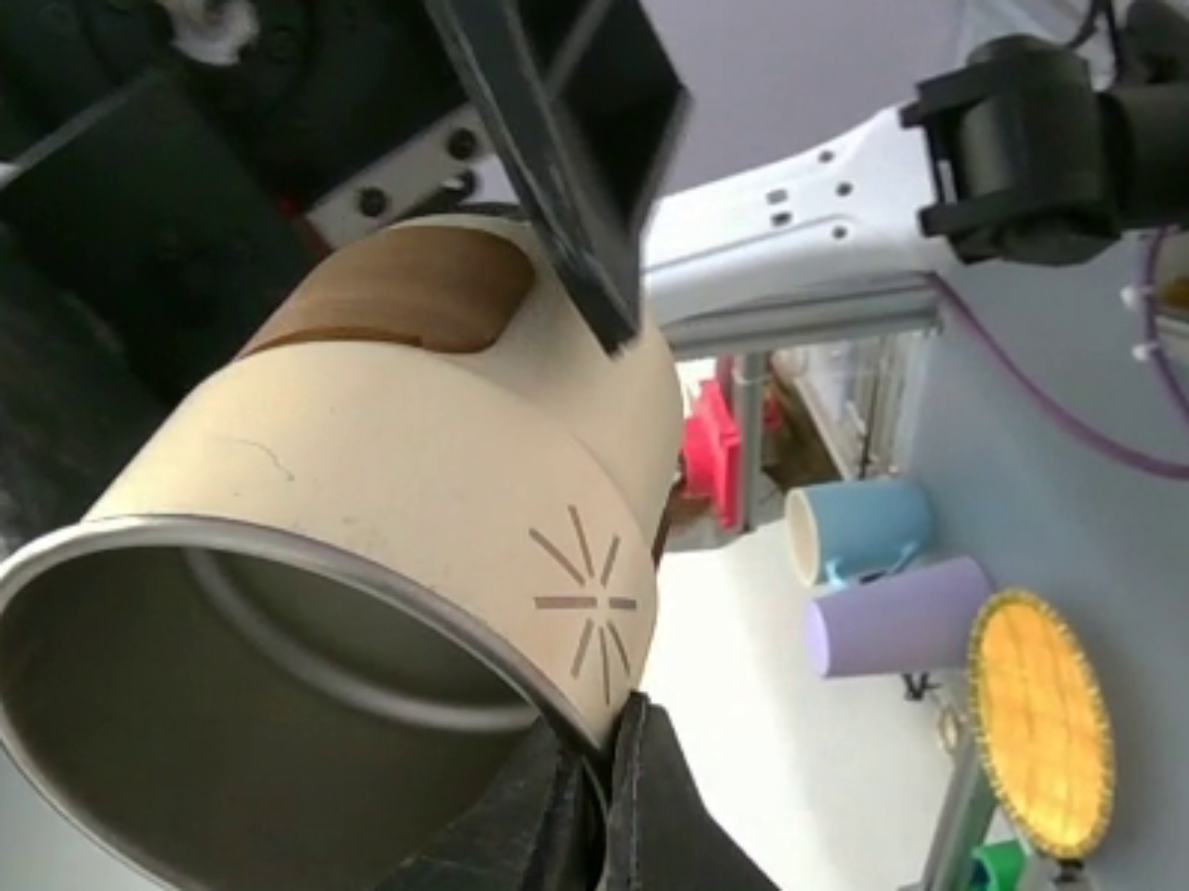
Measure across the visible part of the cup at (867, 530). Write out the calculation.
Physical span ≈ 11.8 cm
Edge pixels: (789, 542), (930, 521)
Span in pixels = √((930 - 789)² + (542 - 521)²) = 143 px
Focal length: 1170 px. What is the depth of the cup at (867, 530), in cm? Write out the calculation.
Depth = focal length · physical span / span in pixels = 1170 · 11.8 / 143 = 96.5 cm
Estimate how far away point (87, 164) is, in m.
0.199
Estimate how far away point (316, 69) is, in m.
0.210
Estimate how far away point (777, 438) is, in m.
1.511
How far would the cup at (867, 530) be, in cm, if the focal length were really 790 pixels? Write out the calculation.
Depth = focal length · physical span / span in pixels = 790 · 11.8 / 143 = 65.2 cm
